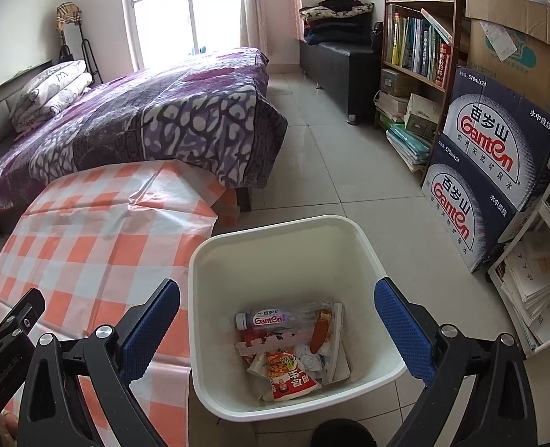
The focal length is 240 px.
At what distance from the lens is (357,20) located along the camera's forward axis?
1.15 meters

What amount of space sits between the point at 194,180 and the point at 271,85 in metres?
1.64

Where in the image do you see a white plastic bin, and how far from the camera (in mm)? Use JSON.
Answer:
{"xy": [372, 261], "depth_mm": 267}

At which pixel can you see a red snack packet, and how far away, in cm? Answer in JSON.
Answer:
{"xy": [292, 382], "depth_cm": 31.8}

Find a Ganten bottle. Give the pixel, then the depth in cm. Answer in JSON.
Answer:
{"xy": [275, 318], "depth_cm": 39.0}

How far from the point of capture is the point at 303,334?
0.39 m

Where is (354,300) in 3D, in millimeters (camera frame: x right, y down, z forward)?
(118, 115, 331)

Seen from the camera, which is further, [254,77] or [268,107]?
[254,77]

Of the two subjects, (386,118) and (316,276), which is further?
(386,118)

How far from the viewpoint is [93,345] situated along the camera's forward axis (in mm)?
53

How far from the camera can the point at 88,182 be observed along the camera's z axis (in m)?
0.43

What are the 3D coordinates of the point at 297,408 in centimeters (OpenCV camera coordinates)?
(1.8, 16.0, 16.1)

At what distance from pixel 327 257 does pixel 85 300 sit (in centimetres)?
35.8

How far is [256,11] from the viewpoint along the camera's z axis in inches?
61.78

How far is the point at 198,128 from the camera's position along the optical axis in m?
0.48

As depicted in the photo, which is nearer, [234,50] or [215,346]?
[215,346]

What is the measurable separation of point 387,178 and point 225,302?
28.06 inches

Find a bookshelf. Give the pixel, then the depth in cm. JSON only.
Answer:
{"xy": [415, 38], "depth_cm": 59.2}

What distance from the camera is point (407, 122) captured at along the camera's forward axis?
68.7cm

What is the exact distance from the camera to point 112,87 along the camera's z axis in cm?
106.8

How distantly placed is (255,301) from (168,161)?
1.125 ft
